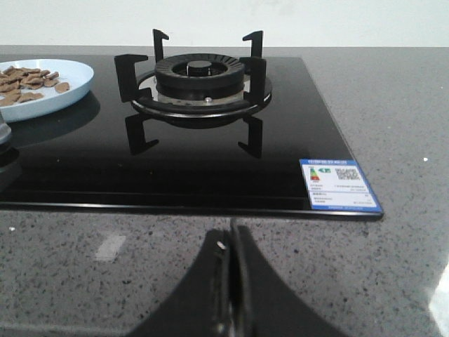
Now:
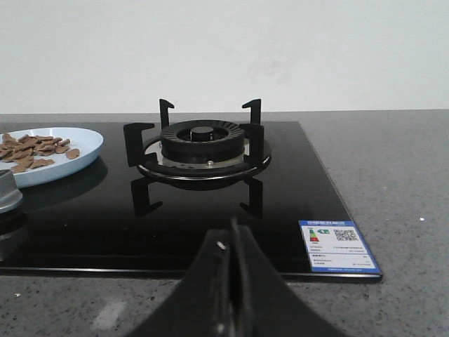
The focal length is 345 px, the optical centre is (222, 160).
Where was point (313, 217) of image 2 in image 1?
[315, 156]
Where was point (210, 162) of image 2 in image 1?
[207, 99]
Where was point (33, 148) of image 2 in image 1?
[20, 81]
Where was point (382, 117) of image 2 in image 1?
[389, 54]
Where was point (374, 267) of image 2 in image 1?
[375, 205]
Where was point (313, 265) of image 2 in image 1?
[313, 203]
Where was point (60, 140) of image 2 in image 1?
[48, 72]
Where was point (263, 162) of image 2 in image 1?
[264, 100]
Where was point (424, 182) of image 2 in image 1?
[429, 122]
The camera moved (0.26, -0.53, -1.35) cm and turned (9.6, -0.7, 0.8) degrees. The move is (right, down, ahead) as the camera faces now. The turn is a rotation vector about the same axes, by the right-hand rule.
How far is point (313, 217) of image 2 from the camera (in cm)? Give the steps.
In image 1: (315, 156)
Lens distortion: small
With the camera's turn undone = (315, 156) rotated by (-9.6, 0.7, -0.8) degrees = (321, 213)
Disparity in x = 321 - 313 = 8 px, too small to triangulate
Estimated depth ≈ 30.3 cm
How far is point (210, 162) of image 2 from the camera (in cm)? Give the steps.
In image 1: (207, 99)
Lens distortion: small
With the camera's turn undone = (207, 99) rotated by (-9.6, 0.7, -0.8) degrees = (211, 158)
Disparity in y = 158 - 162 = -4 px, too small to triangulate
Estimated depth ≈ 40.3 cm
